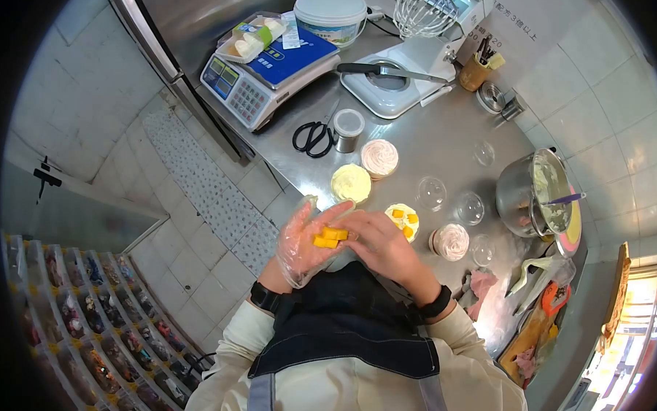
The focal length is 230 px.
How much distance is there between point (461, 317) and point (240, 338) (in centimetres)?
37.0

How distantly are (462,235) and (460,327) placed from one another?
0.226 m

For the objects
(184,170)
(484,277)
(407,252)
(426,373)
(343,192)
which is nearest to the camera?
(426,373)

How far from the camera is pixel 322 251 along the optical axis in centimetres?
36.6

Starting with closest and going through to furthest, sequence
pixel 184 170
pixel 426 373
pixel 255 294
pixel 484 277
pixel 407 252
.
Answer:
pixel 426 373 → pixel 407 252 → pixel 255 294 → pixel 484 277 → pixel 184 170

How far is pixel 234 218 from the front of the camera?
127.3cm

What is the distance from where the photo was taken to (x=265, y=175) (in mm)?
1355

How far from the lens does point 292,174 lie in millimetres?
554

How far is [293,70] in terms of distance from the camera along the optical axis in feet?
1.527

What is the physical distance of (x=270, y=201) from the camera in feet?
4.344

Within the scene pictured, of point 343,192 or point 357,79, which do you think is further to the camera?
point 357,79

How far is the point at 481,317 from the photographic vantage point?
1.607 ft

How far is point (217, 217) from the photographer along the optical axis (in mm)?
1271

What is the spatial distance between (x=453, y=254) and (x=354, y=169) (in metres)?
0.292

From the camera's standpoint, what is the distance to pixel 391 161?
18.70 inches

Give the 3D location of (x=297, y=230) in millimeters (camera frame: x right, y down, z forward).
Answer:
(-46, 37, 334)

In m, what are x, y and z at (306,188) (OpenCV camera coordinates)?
(-0.055, -0.042, 0.547)

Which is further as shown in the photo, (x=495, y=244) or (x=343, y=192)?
(x=495, y=244)

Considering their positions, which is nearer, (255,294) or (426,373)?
(426,373)

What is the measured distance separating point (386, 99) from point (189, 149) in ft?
4.570

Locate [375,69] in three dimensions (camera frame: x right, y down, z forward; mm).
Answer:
(126, -385, 540)

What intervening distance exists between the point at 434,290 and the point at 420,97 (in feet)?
1.773

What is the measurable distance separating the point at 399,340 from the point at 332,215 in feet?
0.721
